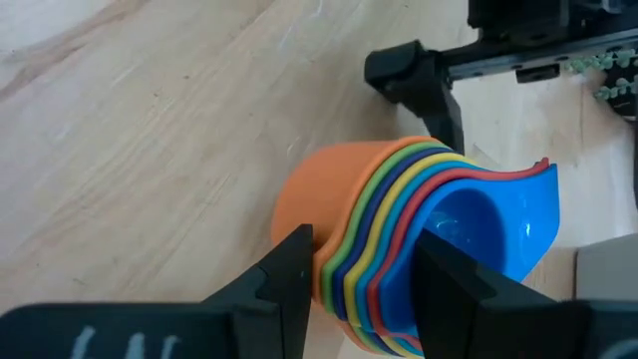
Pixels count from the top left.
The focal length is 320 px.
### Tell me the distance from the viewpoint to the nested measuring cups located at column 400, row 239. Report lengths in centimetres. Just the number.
9

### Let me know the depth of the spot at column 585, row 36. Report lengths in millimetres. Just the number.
157

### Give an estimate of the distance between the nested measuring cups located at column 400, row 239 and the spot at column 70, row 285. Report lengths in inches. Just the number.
5

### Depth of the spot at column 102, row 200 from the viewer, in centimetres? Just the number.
14

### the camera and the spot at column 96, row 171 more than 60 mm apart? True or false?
True

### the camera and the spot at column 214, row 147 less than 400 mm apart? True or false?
True

